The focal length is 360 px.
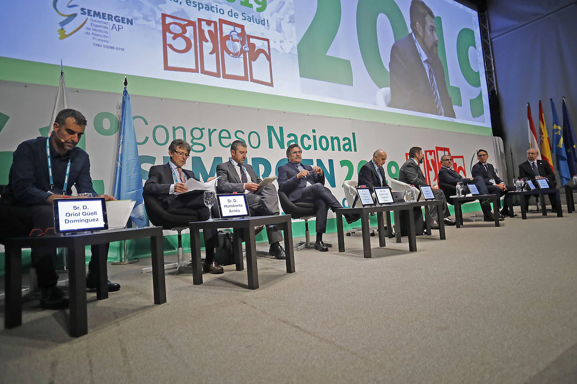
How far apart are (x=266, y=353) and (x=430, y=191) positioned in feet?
11.9

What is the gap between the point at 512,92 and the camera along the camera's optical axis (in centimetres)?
859

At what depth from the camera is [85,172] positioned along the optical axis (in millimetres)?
2252

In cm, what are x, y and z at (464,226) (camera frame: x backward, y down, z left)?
(-511, 49, -251)

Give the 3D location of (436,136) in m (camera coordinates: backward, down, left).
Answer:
(-6.80, -1.06, -2.80)

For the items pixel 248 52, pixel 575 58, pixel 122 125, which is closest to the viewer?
pixel 122 125

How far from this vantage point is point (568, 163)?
732 centimetres

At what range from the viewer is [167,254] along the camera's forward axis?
12.6 feet

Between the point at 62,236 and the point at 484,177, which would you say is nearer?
the point at 62,236

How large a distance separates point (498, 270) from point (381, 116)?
14.2ft

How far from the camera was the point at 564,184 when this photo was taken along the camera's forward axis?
23.8 feet

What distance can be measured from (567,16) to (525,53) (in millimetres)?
994

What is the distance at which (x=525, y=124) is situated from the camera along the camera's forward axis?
841 cm

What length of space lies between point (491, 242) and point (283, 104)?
302 centimetres

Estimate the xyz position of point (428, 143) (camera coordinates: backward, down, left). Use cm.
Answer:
(-664, -91, -259)

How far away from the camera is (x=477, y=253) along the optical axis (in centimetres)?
268

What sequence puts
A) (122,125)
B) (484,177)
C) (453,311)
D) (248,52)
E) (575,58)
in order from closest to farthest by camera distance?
(453,311)
(122,125)
(248,52)
(484,177)
(575,58)

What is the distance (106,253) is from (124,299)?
312 mm

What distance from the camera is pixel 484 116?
26.2ft

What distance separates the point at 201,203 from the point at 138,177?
1.12 metres

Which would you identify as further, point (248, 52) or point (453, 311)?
point (248, 52)

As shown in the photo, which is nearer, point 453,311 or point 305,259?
point 453,311

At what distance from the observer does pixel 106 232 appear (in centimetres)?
156
